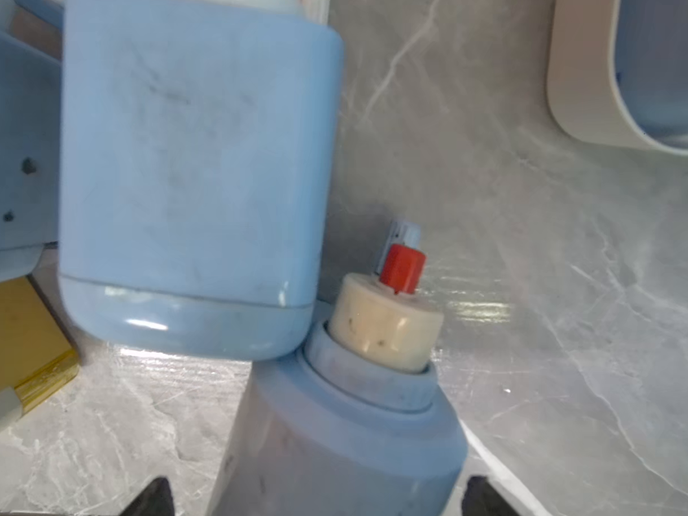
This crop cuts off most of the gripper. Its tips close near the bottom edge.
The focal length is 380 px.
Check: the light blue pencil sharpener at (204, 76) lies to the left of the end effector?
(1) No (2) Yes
(2)

